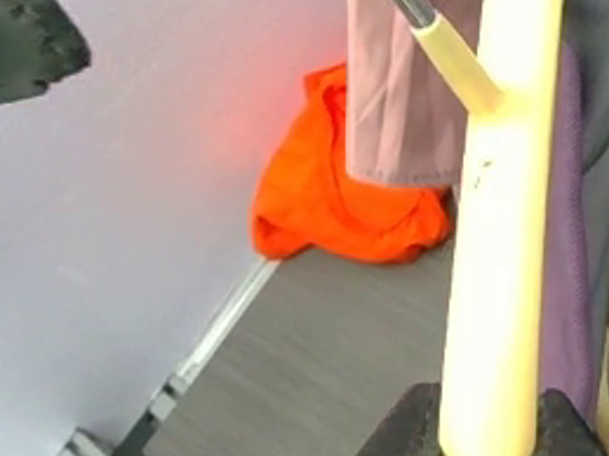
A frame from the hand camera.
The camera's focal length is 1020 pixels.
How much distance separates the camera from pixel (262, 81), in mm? Approx. 1011mm.
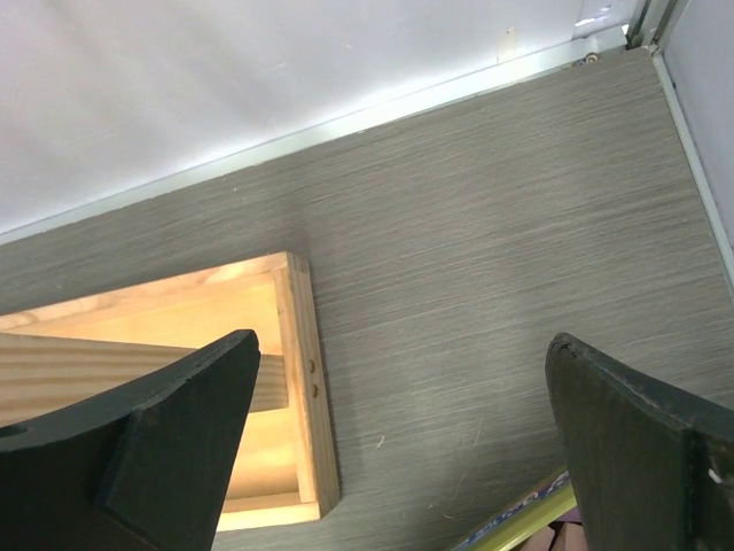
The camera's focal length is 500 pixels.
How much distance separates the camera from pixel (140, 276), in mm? Approx. 572mm.
